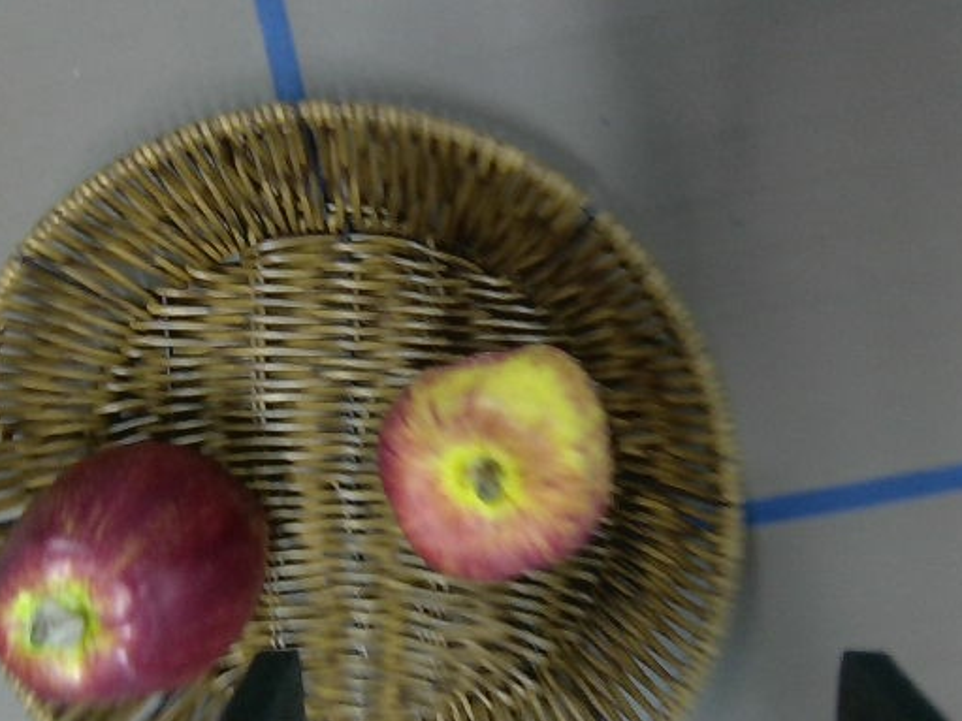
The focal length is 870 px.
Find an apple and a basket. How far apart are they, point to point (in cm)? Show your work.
Apple: at (494, 445), depth ≈ 23.5 cm
Basket: at (238, 294), depth ≈ 29.2 cm
Difference across the image ≈ 9.7 cm
Depth difference = 29.2 − 23.5 = 5.7 cm
Distance = √(difference across the image² + depth difference²) = √(9.7² + 5.7²) = 11.3 cm
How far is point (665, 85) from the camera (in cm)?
28.4
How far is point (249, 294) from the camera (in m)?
0.291
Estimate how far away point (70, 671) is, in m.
0.232
